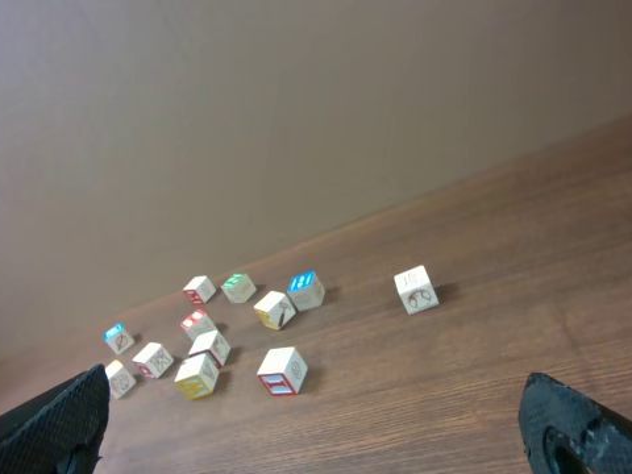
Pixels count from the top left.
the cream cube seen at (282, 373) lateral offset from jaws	left 29 millimetres
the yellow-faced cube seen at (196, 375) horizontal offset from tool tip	left 119 millimetres
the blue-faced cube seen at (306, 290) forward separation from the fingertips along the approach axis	334 millimetres
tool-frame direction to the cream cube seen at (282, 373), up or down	down
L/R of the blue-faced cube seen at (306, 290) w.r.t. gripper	left
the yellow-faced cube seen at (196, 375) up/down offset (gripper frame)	down 231 millimetres
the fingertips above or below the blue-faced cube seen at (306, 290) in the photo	below
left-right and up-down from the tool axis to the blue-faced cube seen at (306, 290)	left 12 millimetres and down 180 millimetres
